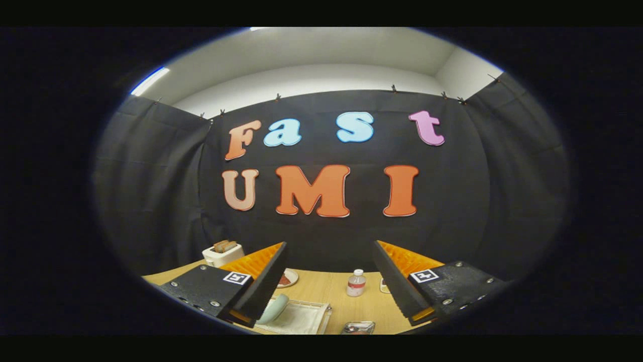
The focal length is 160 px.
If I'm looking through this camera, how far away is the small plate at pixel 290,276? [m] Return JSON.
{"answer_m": 0.592}

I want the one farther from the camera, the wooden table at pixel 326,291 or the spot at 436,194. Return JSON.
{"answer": "spot at 436,194"}

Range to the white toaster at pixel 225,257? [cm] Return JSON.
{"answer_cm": 54.1}

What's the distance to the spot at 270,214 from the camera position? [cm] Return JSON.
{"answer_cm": 74.6}

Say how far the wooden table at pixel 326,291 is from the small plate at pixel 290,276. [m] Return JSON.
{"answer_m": 0.179}

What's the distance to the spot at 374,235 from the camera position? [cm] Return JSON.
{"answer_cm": 65.6}

